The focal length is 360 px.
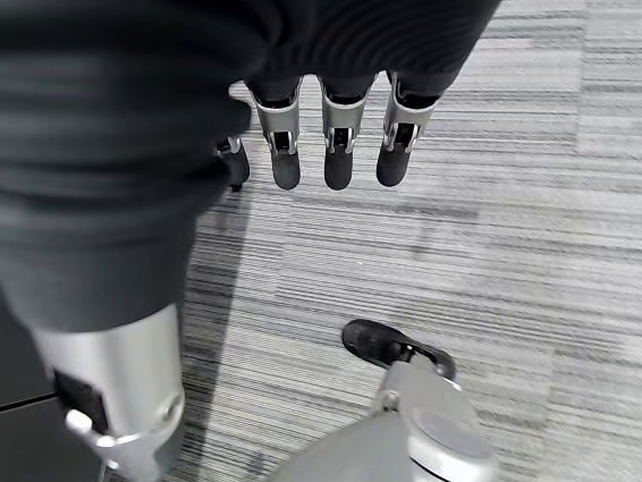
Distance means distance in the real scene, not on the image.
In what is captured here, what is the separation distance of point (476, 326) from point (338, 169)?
1.571ft

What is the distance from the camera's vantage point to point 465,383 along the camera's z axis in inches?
22.01

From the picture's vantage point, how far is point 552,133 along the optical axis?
60.3 centimetres

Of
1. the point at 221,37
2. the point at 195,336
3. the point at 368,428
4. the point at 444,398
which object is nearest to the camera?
the point at 221,37

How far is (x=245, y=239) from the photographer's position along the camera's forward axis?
0.68 metres

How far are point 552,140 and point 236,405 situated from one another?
27.49 inches

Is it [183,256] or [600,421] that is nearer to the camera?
[183,256]

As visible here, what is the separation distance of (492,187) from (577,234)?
0.14m

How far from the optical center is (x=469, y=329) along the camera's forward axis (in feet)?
1.88

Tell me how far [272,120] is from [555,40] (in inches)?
27.22

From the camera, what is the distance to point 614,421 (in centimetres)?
51.2

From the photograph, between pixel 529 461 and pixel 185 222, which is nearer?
pixel 185 222

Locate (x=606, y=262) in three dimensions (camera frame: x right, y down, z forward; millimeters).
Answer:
(428, 33, 553)

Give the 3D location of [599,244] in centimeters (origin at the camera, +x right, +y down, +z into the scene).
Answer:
(42.2, 0.6, 56.0)

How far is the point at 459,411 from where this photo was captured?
1.032ft

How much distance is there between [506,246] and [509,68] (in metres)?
0.30

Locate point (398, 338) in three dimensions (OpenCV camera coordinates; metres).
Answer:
(0.125, 0.157, 0.571)

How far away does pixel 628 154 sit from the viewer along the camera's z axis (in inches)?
22.59

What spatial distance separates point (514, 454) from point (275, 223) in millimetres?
537

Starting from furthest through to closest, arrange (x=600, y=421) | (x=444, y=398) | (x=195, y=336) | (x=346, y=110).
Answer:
(x=195, y=336) > (x=600, y=421) > (x=444, y=398) > (x=346, y=110)

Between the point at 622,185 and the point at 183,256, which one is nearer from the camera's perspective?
the point at 183,256

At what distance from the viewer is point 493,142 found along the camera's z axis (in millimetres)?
619

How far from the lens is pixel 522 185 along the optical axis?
59.8 cm
